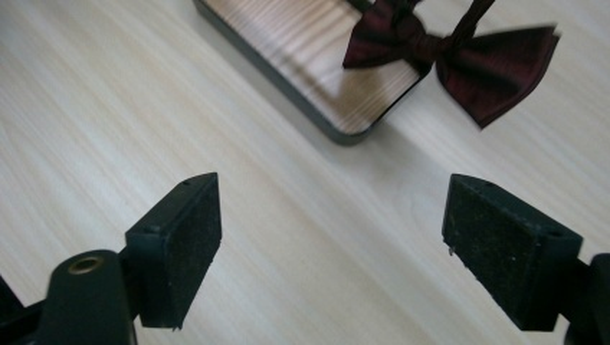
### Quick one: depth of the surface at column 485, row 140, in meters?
0.252 m

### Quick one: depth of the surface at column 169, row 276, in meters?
0.066 m

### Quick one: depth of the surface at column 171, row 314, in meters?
0.068 m

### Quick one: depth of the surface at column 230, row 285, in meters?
0.225 m

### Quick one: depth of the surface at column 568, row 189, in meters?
0.243 m

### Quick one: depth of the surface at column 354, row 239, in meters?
0.232 m

